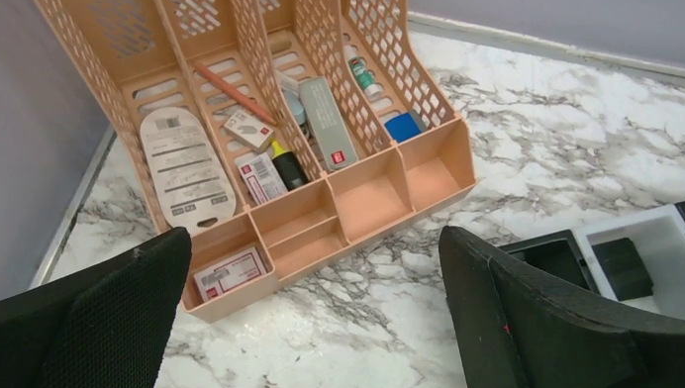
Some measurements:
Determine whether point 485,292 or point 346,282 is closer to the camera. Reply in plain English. I'd say point 485,292.
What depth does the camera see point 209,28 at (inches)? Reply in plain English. Close to 21 inches.
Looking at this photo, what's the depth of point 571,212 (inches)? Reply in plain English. Roughly 20 inches.
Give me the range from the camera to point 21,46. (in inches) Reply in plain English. It's 16 inches away.
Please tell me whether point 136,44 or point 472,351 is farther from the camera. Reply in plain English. It would be point 136,44.
